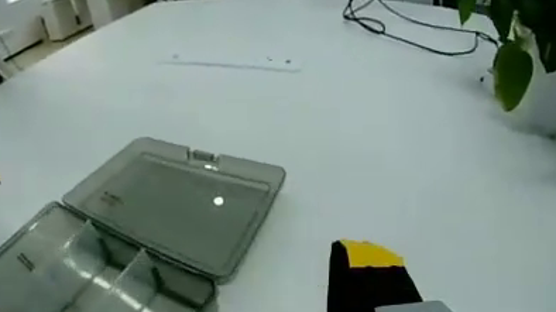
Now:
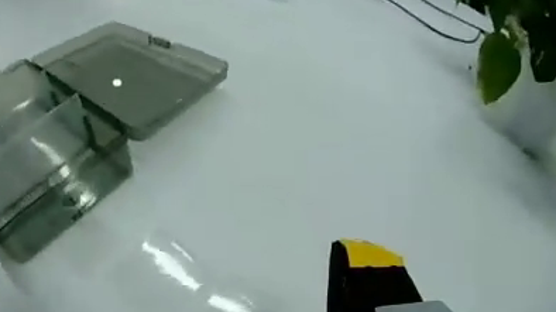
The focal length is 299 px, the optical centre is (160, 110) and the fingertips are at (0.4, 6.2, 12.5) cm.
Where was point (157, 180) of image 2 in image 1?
out of view
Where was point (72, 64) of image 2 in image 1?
[109, 197]
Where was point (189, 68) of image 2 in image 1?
[243, 180]
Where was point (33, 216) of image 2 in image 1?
out of view
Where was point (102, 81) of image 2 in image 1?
[154, 215]
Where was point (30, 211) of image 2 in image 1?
out of view
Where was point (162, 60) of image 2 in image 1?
[209, 174]
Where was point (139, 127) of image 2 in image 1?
[225, 274]
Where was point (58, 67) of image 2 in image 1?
[94, 204]
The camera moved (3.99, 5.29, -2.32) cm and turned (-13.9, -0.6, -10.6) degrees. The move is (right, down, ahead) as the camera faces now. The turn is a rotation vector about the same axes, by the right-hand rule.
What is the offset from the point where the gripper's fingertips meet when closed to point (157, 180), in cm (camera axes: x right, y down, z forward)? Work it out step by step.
Same point in image 1: out of view, so can't triangulate
Estimated depth ≈ 21.7 cm
Right of the camera = (x - centre x) * depth / focal length = (157 - 160) * 21.7 / 299 = -0.2 cm
Down from the camera = (y - centre y) * depth / focal length = (180 - 110) * 21.7 / 299 = 5.1 cm
From the fingertips = (right, down, depth) - fingertips = (-0.2, 5.1, 21.7) - (0.4, 6.2, 12.5) = (-0.6, -1.1, 9.2) cm
Is that point where the fingertips would close? no
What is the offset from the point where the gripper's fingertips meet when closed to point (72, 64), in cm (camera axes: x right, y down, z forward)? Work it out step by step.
Same point in image 1: (109, 197)
Lens distortion: too large to triangulate
Estimated depth ≈ 29.4 cm
Right of the camera ≈ -9.0 cm
Down from the camera ≈ -4.8 cm
From the fingertips = (right, down, depth) - fingertips = (-9.0, -4.8, 29.4) - (0.4, 6.2, 12.5) = (-9.4, -11.0, 16.9) cm
Is that point where the fingertips would close? no
